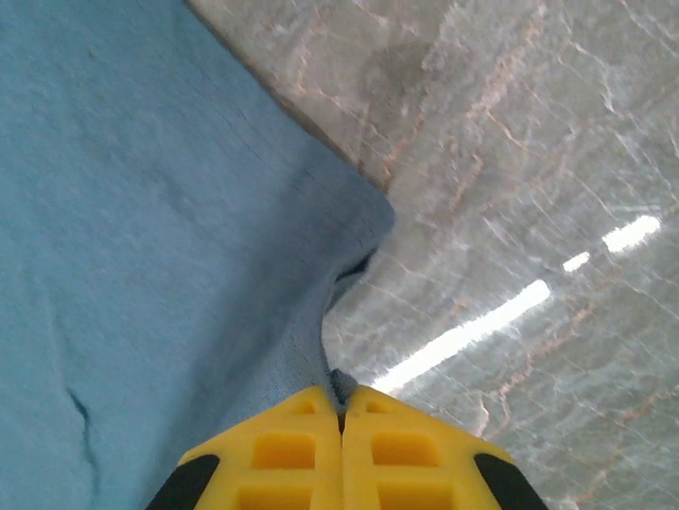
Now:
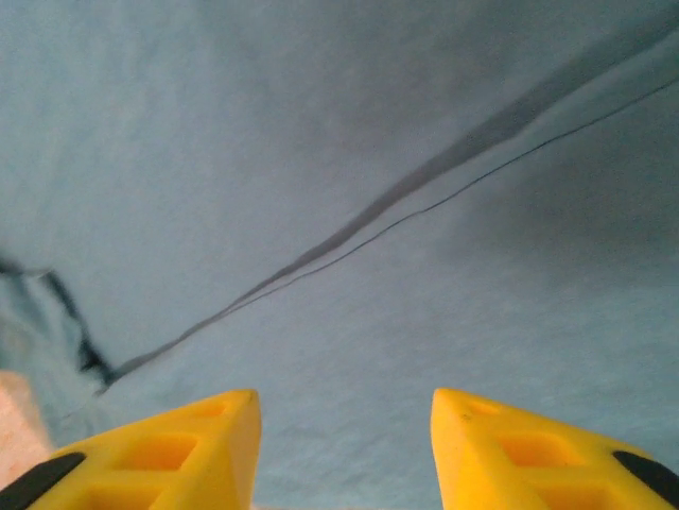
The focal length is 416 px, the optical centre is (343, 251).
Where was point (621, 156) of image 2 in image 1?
[256, 245]
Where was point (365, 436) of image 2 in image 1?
hidden
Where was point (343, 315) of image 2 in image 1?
[151, 391]
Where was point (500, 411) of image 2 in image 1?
on the gripper
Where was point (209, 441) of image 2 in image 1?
on the gripper
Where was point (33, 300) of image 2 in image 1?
out of view
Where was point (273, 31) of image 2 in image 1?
[31, 209]
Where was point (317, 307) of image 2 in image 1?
[131, 393]
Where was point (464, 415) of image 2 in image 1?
on the gripper
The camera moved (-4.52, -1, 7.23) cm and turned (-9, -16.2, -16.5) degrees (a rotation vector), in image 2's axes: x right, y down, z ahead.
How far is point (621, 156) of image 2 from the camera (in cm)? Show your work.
In image 1: (256, 245)
Lens distortion: small
Without the rotation = (256, 245) rotated by (9, 16.2, 16.5) degrees = (388, 172)
Disparity in x = 388 - 621 = -233 px
Pixels from centre = 388 - 343 = 45 px
Depth = (focal length × move right - pixels from centre × move ahead) / disparity = (416 × (-4.52) - 45 × 7.23) / (-233) = (-1880.32 - 325.35) / (-233) = -2205.67 / (-233) = 9.5 cm
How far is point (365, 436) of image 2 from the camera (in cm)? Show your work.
In image 1: hidden, so can't triangulate
Depth by eye ≈ 18.4 cm
